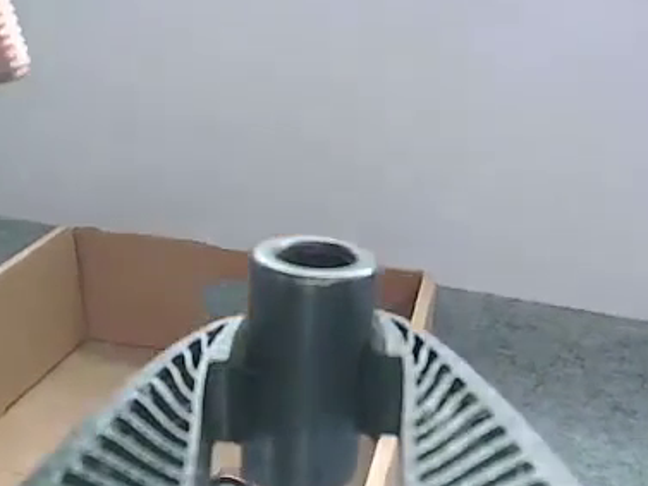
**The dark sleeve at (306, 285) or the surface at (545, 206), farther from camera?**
The surface at (545, 206).

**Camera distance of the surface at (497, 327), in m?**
About 0.442 m.

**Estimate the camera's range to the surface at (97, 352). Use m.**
About 0.413 m.

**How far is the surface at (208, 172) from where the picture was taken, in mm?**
About 501 mm.

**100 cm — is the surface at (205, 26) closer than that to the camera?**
Yes.

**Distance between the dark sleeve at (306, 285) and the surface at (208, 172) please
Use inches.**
About 15.7 in.

